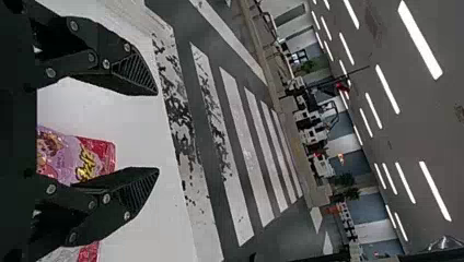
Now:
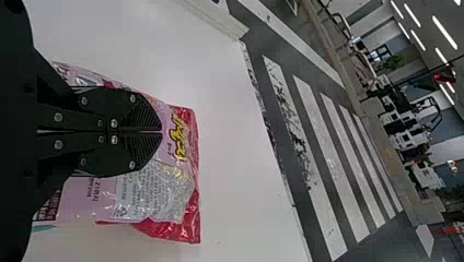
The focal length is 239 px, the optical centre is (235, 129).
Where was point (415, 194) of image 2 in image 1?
[313, 182]
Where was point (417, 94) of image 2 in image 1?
[323, 97]
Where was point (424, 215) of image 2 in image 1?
[317, 199]
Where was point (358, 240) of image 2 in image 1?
[264, 225]
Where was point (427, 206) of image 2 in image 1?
[320, 192]
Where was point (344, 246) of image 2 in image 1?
[251, 231]
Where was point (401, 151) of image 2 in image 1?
[306, 145]
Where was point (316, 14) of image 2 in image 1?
[249, 9]
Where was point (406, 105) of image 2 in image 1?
[314, 105]
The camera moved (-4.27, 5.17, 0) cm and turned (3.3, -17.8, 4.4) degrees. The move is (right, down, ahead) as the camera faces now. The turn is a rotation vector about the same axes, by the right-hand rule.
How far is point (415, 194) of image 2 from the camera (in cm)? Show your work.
Match in image 1: (313, 182)
Lens distortion: small
Without the rotation = (313, 182) rotated by (-3.3, 17.8, -4.4) degrees = (416, 197)
Shift in y = 197 - 194 = 3 px, too small to triangulate
Estimated depth ≈ 588.6 cm
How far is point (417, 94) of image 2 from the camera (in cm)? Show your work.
Match in image 1: (323, 97)
Lens distortion: small
Without the rotation = (323, 97) rotated by (-3.3, 17.8, -4.4) degrees = (418, 95)
Shift in x = 418 - 417 = 1 px, too small to triangulate
Estimated depth ≈ 999.3 cm
